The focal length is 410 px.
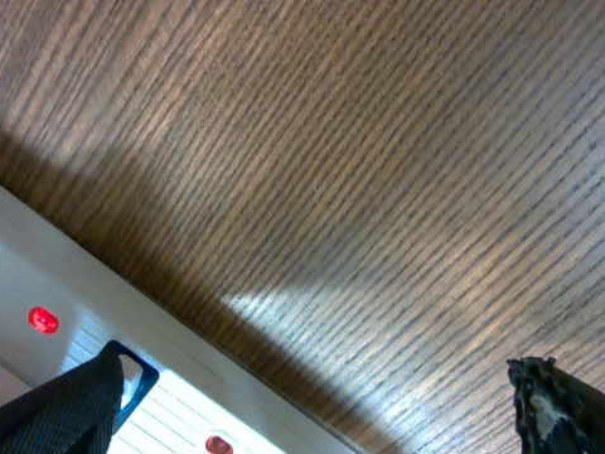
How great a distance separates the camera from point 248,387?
0.118 m

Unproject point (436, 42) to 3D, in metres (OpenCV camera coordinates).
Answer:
(0.030, -0.042, 0.091)

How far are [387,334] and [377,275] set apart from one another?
18 millimetres

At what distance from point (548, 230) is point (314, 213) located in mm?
59

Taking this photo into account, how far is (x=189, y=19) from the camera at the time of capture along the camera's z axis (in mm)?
98

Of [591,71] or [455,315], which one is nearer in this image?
[591,71]

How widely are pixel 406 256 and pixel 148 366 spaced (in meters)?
0.072

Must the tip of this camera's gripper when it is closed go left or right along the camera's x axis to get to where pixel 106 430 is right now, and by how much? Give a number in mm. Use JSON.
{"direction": "left", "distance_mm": 46}

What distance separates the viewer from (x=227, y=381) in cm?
11.5

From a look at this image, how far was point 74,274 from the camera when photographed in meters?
0.109

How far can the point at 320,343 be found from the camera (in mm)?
118

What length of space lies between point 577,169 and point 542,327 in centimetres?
4.2

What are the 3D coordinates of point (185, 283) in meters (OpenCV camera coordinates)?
(-0.033, 0.016, 0.119)

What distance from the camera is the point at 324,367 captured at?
12.0 centimetres

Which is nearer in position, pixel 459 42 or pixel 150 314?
pixel 459 42

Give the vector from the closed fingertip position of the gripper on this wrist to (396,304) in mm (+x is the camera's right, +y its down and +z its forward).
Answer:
(22, -13, 16)

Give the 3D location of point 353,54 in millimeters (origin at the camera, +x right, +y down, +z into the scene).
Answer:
(12, -40, 94)

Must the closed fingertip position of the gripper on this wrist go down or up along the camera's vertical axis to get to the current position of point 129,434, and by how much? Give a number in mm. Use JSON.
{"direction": "down", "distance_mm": 19}

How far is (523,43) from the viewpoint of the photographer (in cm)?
8.8

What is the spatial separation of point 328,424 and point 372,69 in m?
0.102

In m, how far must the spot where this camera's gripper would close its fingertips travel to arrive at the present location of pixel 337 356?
0.024

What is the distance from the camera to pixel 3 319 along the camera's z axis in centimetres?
10.3

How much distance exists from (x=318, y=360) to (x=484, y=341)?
1.85 inches

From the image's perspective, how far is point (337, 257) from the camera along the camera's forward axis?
110 millimetres

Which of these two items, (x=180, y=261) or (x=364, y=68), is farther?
(x=180, y=261)
